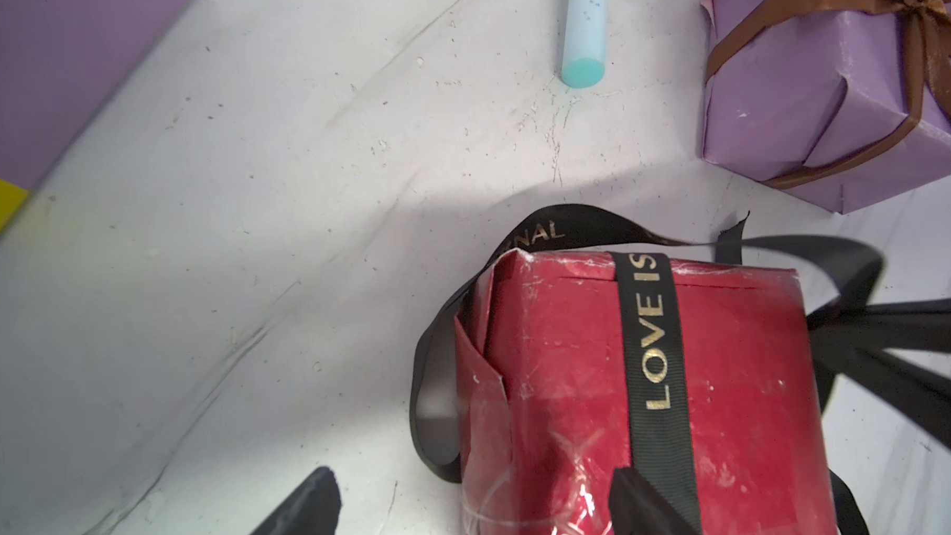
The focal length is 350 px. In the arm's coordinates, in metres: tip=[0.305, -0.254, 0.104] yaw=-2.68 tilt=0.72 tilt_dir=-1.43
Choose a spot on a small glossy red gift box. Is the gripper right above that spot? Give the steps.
Small glossy red gift box: pixel (546, 439)
Going straight down, the gripper lands at: (434, 433)
Gap right in the image: about 0.024 m
Gap up in the image: about 0.009 m
Image right, in the arm's axes = (cos(yaw), sin(yaw)) = (cos(-2.68), sin(-2.68)) = (-0.895, -0.445)
Image up, in the arm's axes = (-sin(yaw), cos(yaw)) = (0.445, -0.895)
Move = gap right * image right + gap up * image up = 0.024 * (-0.895, -0.445) + 0.009 * (0.445, -0.895) = (-0.017, -0.019) m
Goal = tip + move = (0.305, -0.254) + (-0.017, -0.019) = (0.288, -0.273) m
Distance to move = sqrt((-0.017)^2 + (-0.019)^2) = 0.025 m
Lined up (within 0.02 m)? 0.025 >= 0.02, so no
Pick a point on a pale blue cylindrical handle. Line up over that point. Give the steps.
Pale blue cylindrical handle: pixel (584, 57)
Going straight down, the gripper lands at: (434, 433)
Gap right in the image: about 0.079 m
Gap up in the image: about 0.196 m
Image right, in the arm's axes = (cos(yaw), sin(yaw)) = (cos(-2.68), sin(-2.68)) = (-0.895, -0.445)
Image up, in the arm's axes = (-sin(yaw), cos(yaw)) = (0.445, -0.895)
Move = gap right * image right + gap up * image up = 0.079 * (-0.895, -0.445) + 0.196 * (0.445, -0.895) = (0.017, -0.211) m
Goal = tip + move = (0.305, -0.254) + (0.017, -0.211) = (0.322, -0.465) m
Distance to move = sqrt(0.017^2 + (-0.211)^2) = 0.212 m
Lined up to begin with (within 0.02 m)? 0.212 >= 0.02, so no
